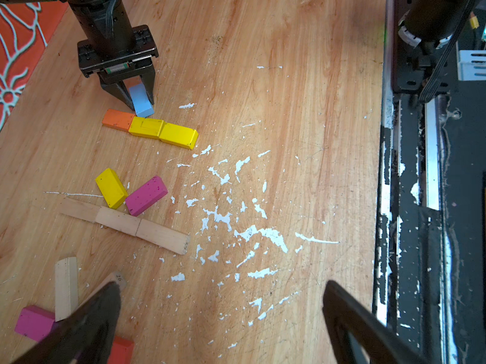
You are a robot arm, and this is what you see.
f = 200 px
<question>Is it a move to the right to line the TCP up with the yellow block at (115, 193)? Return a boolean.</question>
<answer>false</answer>
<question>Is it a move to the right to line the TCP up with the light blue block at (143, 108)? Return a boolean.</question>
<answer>false</answer>
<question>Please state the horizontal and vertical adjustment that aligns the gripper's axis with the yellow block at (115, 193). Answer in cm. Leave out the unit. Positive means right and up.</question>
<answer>[-16.6, -8.0]</answer>
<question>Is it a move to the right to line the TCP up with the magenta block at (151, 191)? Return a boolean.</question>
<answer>false</answer>
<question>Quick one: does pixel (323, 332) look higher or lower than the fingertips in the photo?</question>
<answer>lower</answer>
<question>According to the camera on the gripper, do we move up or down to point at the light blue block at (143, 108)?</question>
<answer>up</answer>
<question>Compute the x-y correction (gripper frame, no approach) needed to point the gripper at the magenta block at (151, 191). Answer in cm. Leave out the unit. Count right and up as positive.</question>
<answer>[-10.4, -7.0]</answer>
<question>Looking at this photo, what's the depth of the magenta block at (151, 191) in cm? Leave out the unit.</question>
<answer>30.7</answer>
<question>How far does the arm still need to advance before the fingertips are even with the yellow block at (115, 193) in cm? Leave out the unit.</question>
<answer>21.1</answer>
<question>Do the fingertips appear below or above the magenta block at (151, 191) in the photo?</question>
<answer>below</answer>
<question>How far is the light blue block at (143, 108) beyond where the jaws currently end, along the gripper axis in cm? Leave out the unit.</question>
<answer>30.3</answer>
